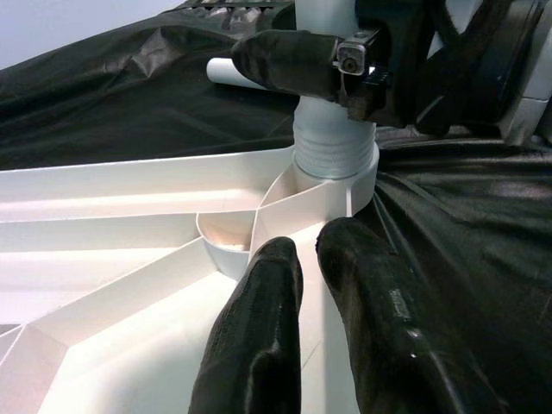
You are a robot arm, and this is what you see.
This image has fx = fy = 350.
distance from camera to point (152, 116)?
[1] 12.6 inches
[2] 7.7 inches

[1] 12.6 inches

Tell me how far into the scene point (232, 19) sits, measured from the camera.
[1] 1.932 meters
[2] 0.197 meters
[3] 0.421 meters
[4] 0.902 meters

[3] 0.421 meters

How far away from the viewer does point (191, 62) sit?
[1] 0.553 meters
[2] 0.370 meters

[2] 0.370 meters

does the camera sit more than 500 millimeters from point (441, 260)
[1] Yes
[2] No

[2] No

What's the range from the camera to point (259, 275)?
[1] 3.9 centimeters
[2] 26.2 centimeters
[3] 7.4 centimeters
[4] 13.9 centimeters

[3] 7.4 centimeters

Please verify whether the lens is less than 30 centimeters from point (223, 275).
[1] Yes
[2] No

[1] Yes

